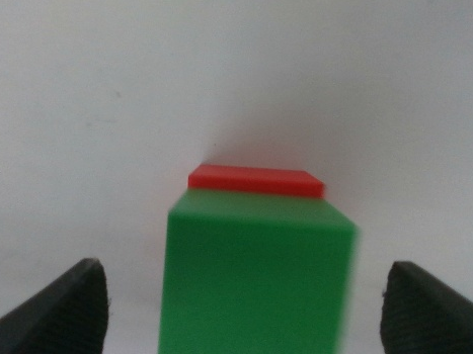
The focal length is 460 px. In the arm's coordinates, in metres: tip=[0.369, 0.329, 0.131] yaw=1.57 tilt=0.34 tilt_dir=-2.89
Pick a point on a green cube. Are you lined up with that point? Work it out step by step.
Green cube: at (255, 278)
Going straight down, the gripper lands at: (248, 266)
Error right in the image ≈ 0.002 m
Error up in the image ≈ -0.004 m
Image right, in the arm's axes = (cos(yaw), sin(yaw)) = (cos(1.57), sin(1.57)) = (0.001, 1.000)
Image up, in the arm's axes = (-sin(yaw), cos(yaw)) = (-1.000, 0.001)
Move = error right × image right + error up × image up = 0.002 × (0.001, 1.000) + (-0.004) × (-1.000, 0.001) = (0.004, 0.002) m
Goal = tip + move = (0.369, 0.329) + (0.004, 0.002) = (0.373, 0.331) m
Length of the move = √(0.004² + 0.002²) = 0.004 m
Lined up (within 0.02 m)? 0.004 < 0.02, so yes
